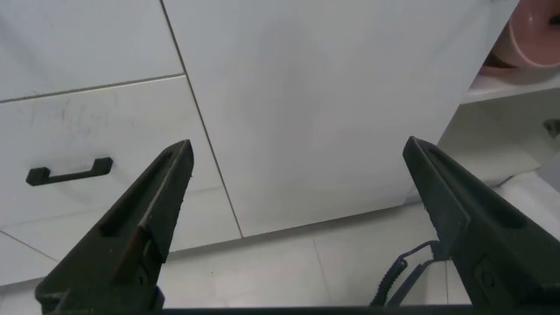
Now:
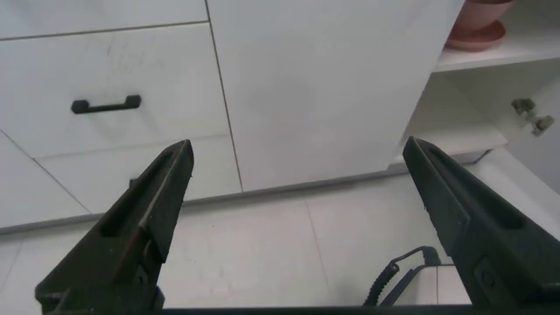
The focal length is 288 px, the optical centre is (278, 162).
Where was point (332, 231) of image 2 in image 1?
[343, 274]
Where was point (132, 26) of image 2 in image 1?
[87, 86]
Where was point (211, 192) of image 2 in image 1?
[207, 240]
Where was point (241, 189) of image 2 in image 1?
[241, 235]
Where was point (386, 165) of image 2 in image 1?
[403, 199]
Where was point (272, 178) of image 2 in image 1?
[275, 223]
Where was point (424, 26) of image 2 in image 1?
[454, 59]
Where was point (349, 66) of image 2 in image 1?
[362, 108]
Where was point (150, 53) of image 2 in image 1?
[116, 114]
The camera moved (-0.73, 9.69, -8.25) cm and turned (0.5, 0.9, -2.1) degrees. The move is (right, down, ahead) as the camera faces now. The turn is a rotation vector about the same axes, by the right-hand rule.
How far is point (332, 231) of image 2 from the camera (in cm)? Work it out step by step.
In image 1: (343, 274)
Lens distortion: small
With the camera's turn undone = (343, 274) rotated by (-0.5, -0.9, 2.1) degrees = (334, 279)
Disparity in y = 279 - 231 = 48 px
Pixels from centre = 279 - 162 = 117 px
Depth = (focal length × move down - pixels from centre × move ahead) / disparity = (288 × 9.69 - 117 × (-8.25)) / 48 = (2790.72 - (-965.25)) / 48 = 3755.97 / 48 = 78.2 cm
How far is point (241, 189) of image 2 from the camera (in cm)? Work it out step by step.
In image 1: (241, 235)
Lens distortion: small
With the camera's turn undone = (241, 235) rotated by (-0.5, -0.9, 2.1) degrees = (234, 236)
Disparity in y = 236 - 189 = 47 px
Pixels from centre = 236 - 162 = 74 px
Depth = (focal length × move down - pixels from centre × move ahead) / disparity = (288 × 9.69 - 74 × (-8.25)) / 47 = (2790.72 - (-610.5)) / 47 = 3401.22 / 47 = 72.4 cm
